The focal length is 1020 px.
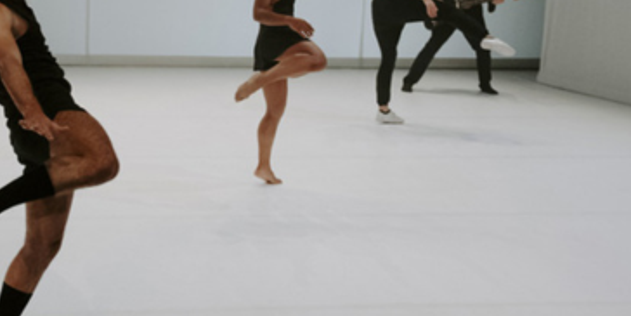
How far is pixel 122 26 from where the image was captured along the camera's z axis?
35.7 feet

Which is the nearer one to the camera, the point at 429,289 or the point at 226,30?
the point at 429,289

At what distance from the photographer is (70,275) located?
151 inches

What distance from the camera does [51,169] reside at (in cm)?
262

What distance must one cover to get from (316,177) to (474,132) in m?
2.09

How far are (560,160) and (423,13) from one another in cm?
157

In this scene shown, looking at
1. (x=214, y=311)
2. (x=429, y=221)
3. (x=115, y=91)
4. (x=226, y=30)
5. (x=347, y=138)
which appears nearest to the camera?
(x=214, y=311)

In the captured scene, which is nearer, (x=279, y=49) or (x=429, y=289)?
(x=429, y=289)

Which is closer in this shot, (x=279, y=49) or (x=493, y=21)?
(x=279, y=49)

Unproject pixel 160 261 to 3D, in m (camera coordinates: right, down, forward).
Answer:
(-0.62, 0.41, 4.08)

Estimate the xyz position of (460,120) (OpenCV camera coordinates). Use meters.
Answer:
(1.12, -0.29, 7.99)

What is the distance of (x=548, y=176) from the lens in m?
6.07

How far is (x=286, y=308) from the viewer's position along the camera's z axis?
11.8 feet

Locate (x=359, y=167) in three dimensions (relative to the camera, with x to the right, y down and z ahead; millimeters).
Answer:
(258, 55, 6039)

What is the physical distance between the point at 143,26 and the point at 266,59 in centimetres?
592

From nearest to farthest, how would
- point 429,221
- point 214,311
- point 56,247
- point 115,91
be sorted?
point 56,247 < point 214,311 < point 429,221 < point 115,91

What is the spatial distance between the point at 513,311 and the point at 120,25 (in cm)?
792

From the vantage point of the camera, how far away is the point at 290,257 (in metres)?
4.21

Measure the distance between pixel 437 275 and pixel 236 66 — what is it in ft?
24.4

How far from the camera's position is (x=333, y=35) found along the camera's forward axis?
11511 millimetres

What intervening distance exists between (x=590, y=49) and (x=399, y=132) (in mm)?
3539

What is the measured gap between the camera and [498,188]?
18.6ft

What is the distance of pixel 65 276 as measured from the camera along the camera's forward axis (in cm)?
381
